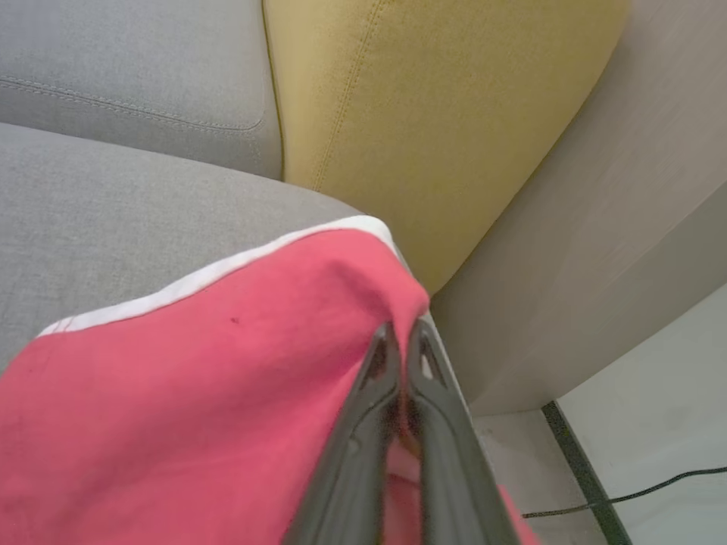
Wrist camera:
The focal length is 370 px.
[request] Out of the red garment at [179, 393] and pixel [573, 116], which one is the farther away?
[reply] pixel [573, 116]
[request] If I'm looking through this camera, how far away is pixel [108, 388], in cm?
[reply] 12.1 centimetres
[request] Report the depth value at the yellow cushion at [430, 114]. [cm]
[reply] 40.6 centimetres
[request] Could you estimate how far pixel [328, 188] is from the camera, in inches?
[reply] 18.5 inches
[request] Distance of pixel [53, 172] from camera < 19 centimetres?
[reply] no
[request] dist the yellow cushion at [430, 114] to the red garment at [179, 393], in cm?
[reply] 38.0 centimetres
